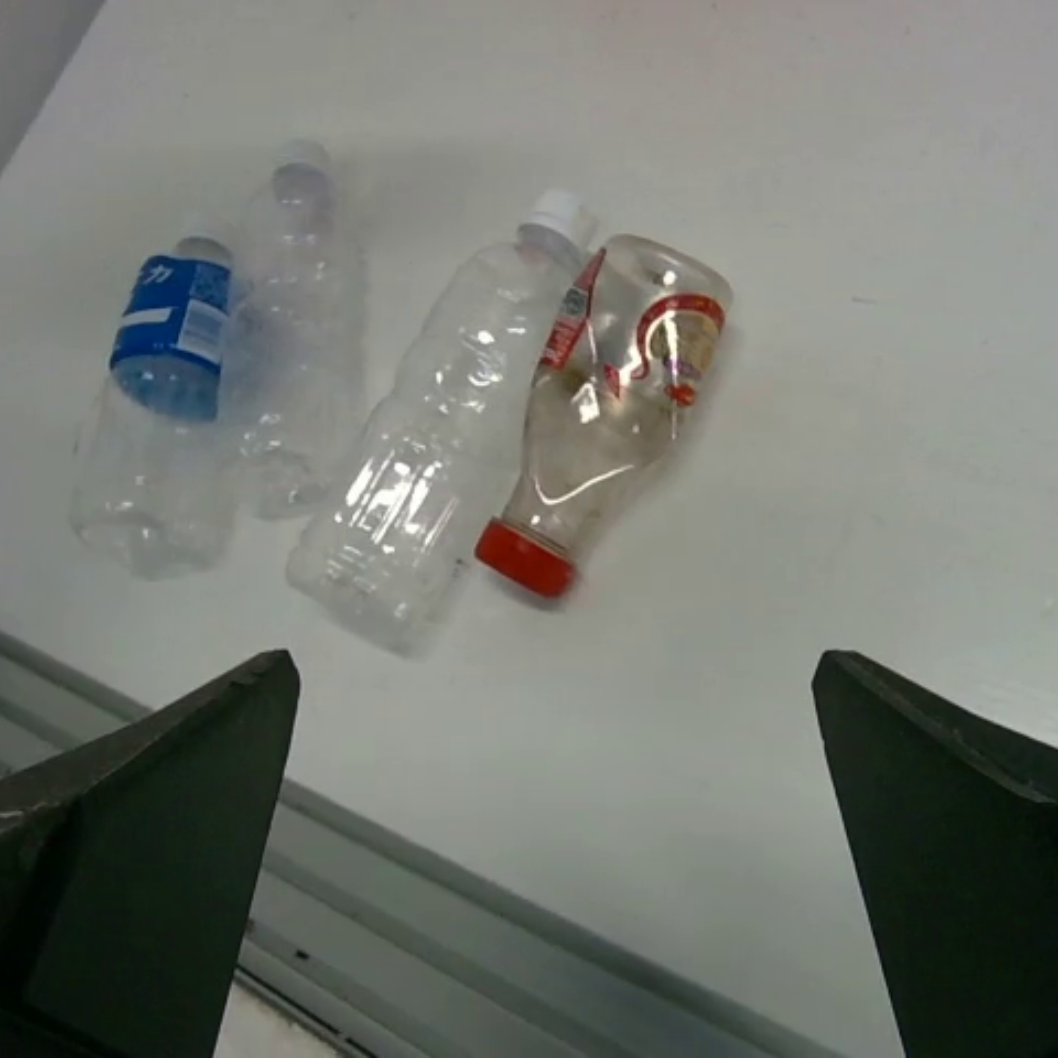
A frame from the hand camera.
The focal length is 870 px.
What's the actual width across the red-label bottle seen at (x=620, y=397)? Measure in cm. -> Side to side, the width of the red-label bottle seen at (x=620, y=397) is about 6.3 cm.
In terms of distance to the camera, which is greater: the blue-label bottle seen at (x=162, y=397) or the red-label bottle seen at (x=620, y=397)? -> When the blue-label bottle seen at (x=162, y=397) and the red-label bottle seen at (x=620, y=397) are compared by camera distance, the farther is the blue-label bottle.
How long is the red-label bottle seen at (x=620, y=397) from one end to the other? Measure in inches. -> The estimate for the length of the red-label bottle seen at (x=620, y=397) is 5.7 in.
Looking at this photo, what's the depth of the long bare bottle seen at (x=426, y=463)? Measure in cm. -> The estimated depth of the long bare bottle seen at (x=426, y=463) from the camera is 41.3 cm.
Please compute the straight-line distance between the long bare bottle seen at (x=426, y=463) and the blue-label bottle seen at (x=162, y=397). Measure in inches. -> A straight line from the long bare bottle seen at (x=426, y=463) to the blue-label bottle seen at (x=162, y=397) would be 6.6 in long.
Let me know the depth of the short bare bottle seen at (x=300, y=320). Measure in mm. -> The short bare bottle seen at (x=300, y=320) lies at roughly 489 mm from the camera.
